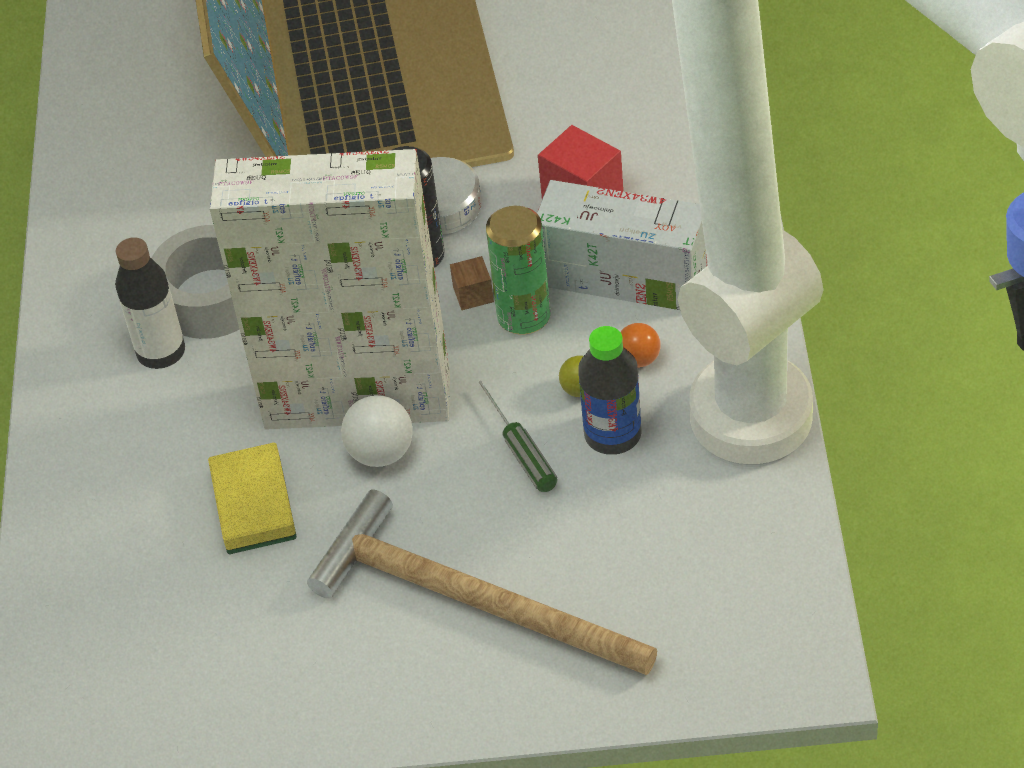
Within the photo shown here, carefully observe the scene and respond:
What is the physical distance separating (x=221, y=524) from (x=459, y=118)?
1.871ft

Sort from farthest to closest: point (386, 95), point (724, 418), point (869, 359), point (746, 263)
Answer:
point (869, 359) > point (386, 95) > point (724, 418) > point (746, 263)

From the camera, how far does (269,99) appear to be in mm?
2541

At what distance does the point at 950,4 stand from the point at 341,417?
83.6 centimetres

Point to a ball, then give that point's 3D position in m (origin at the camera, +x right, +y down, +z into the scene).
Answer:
[641,342], at (0.123, -0.039, 2.305)

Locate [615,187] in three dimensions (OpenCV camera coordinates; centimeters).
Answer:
(10.4, -19.8, 244.8)

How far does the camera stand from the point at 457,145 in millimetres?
2534

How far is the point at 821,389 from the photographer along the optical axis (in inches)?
123.30

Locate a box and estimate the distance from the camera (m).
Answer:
(332, 283), 2.162 m

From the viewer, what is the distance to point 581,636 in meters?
2.115

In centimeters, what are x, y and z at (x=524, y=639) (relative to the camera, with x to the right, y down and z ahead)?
(1.1, 22.6, 214.5)

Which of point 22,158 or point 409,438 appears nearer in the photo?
point 409,438

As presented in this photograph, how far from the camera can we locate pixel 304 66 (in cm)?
263.0

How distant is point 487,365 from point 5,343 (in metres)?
1.154

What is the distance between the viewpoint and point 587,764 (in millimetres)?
2084

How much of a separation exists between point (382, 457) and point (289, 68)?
1.890 feet

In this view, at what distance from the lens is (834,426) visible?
309.1 centimetres

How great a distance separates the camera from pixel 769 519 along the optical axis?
220.8 centimetres

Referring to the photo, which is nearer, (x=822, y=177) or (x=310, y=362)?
(x=310, y=362)
